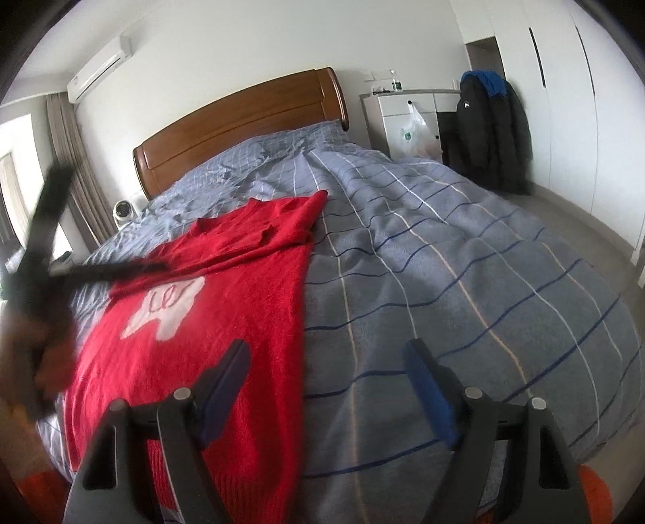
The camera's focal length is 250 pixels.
- Compare the depth of the grey-blue checked duvet at 463,282 and the dark coat at 491,133; which is closer to the camera?
- the grey-blue checked duvet
- Compare the depth of the small white fan at 122,212 and the white cabinet at 403,117; which is closer to the camera?
- the white cabinet
- Compare the depth of the spot at pixel 396,403 and the sweater at 226,322; which is closer to the camera?
- the spot at pixel 396,403
- Compare the depth of the spot at pixel 330,256 and the wooden headboard at 241,120; which is closer to the camera?
- the spot at pixel 330,256
- Compare the depth of the spot at pixel 300,315 and the spot at pixel 152,152; which is closer to the camera?
- the spot at pixel 300,315
- Compare the depth of the spot at pixel 291,396 and the spot at pixel 182,202; which is closer to the camera?
- the spot at pixel 291,396
